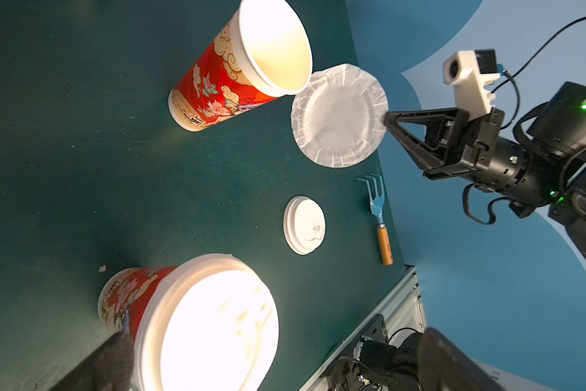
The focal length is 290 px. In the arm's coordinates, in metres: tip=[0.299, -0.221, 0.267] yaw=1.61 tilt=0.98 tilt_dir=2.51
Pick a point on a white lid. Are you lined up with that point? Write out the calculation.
White lid: pixel (304, 222)
Spot straight below the gripper: (168, 299)
Error right in the image ≈ 0.286 m
Error up in the image ≈ 0.061 m
Image right, in the arm's axes = (cos(yaw), sin(yaw)) = (cos(1.61), sin(1.61)) = (-0.039, 0.999)
Image up, in the arm's axes = (-sin(yaw), cos(yaw)) = (-0.999, -0.039)
Move = error right × image right + error up × image up = 0.286 × (-0.039, 0.999) + 0.061 × (-0.999, -0.039) = (-0.072, 0.283) m
Target = tip + move = (0.299, -0.221) + (-0.072, 0.283) = (0.227, 0.062) m
Length of the move = √((-0.072)² + 0.283²) = 0.292 m
Lined up (within 0.02 m)? 0.292 ≥ 0.02, so no
